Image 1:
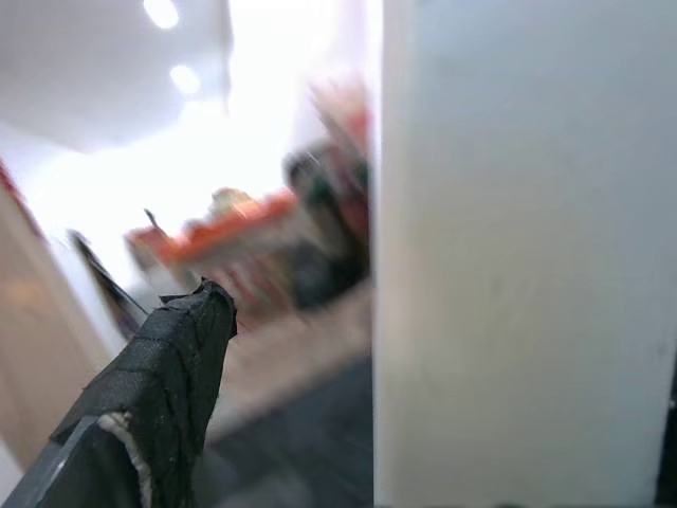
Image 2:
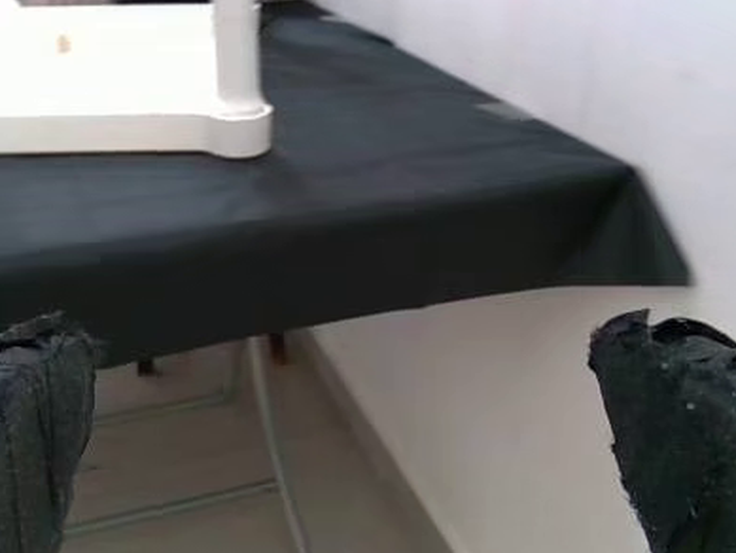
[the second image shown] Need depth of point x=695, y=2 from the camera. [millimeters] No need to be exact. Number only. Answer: 572
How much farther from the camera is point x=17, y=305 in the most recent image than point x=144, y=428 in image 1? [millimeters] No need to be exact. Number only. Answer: 386
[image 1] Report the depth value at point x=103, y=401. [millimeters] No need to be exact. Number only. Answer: 60
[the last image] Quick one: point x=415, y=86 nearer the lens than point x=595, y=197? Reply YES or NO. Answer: NO
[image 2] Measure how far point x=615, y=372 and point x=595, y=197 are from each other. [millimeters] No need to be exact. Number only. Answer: 516
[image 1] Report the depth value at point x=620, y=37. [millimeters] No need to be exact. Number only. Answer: 61
